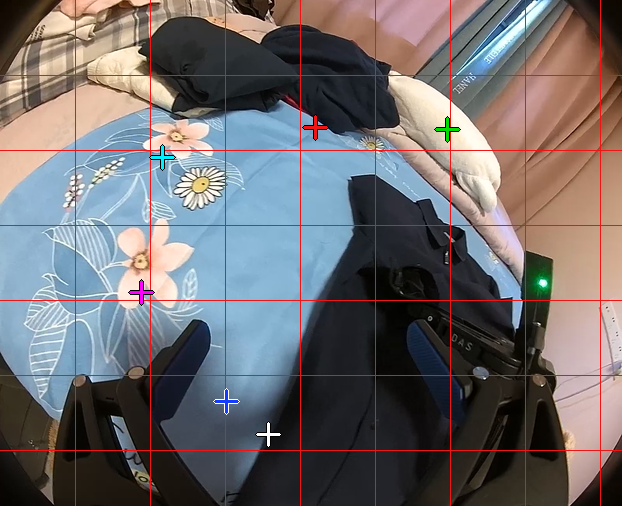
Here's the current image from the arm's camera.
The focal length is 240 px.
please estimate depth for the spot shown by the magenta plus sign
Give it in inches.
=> 6.3
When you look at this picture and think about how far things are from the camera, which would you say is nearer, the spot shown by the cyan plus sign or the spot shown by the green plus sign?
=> spot shown by the cyan plus sign
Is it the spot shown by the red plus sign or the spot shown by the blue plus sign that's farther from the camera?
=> spot shown by the red plus sign
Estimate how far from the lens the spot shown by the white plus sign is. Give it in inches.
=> 5.8
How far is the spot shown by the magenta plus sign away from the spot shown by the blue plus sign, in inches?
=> 4.4
